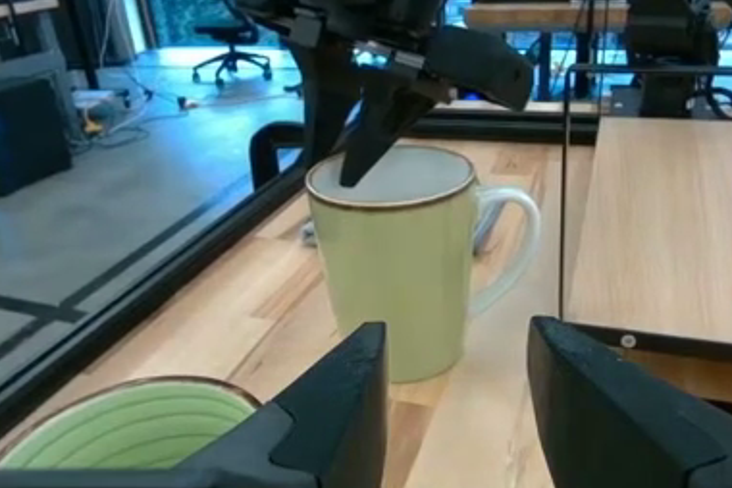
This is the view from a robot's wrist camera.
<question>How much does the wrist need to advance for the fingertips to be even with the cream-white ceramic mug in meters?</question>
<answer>Looking down the gripper's axis, the fingertips are behind the cream-white ceramic mug by 0.204 m.</answer>
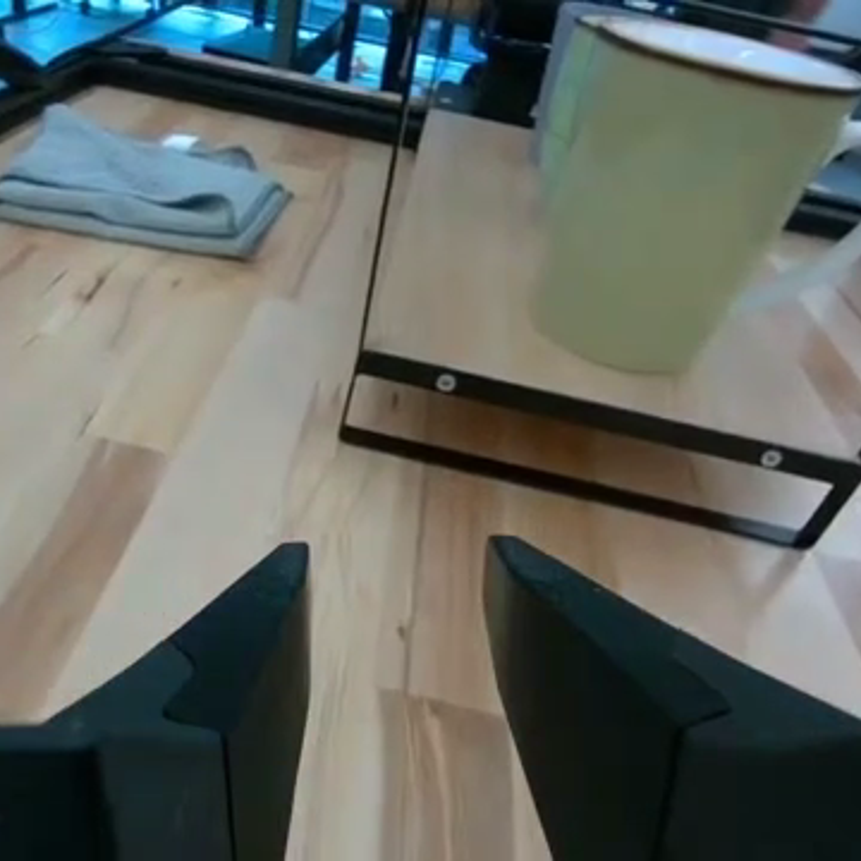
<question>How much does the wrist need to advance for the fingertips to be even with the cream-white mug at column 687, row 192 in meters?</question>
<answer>Looking down the gripper's axis, the fingertips are behind the cream-white mug at column 687, row 192 by 0.190 m.</answer>
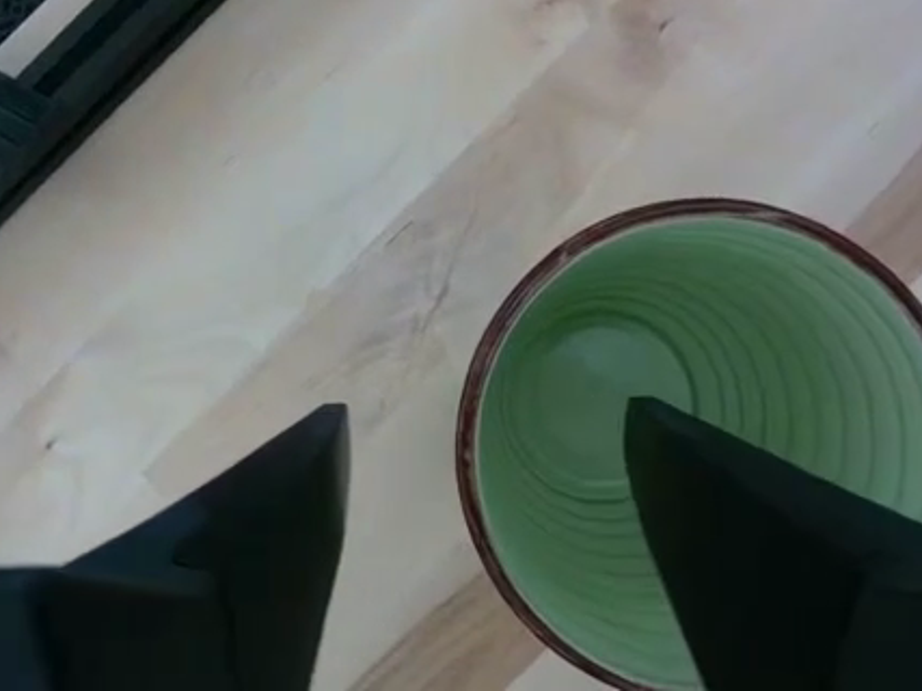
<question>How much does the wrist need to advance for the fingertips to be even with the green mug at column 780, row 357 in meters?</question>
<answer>Looking down the gripper's axis, the fingertips are behind the green mug at column 780, row 357 by 0.048 m.</answer>
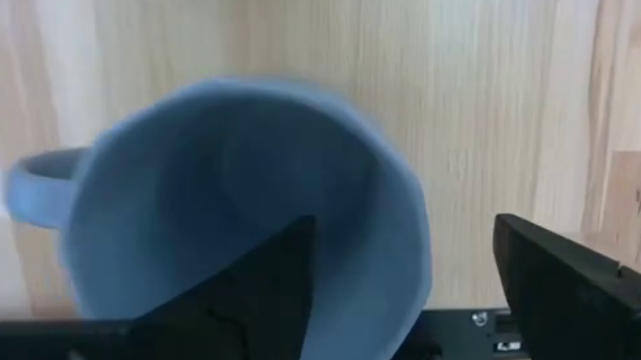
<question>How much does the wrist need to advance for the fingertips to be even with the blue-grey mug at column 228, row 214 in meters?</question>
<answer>Looking down the gripper's axis, the fingertips are behind the blue-grey mug at column 228, row 214 by 0.072 m.</answer>
